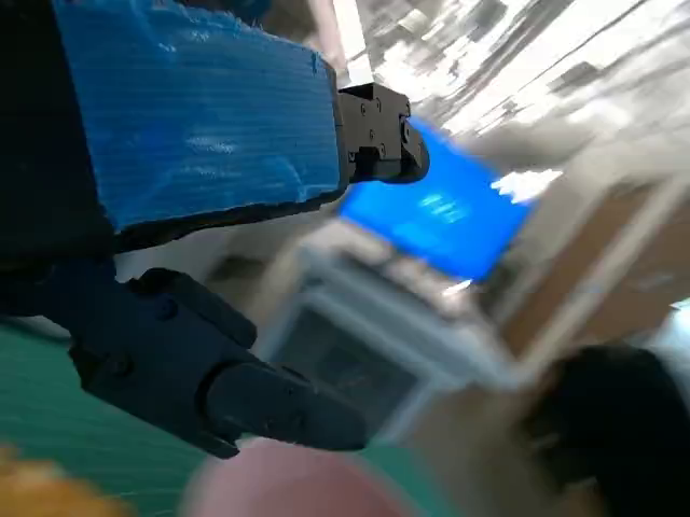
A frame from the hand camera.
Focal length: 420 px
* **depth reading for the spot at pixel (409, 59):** 4.3 meters
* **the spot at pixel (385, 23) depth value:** 4.2 meters
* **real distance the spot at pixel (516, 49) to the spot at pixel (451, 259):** 3.6 meters
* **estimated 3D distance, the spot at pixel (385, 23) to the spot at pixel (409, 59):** 0.4 meters
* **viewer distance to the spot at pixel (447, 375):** 1.1 meters
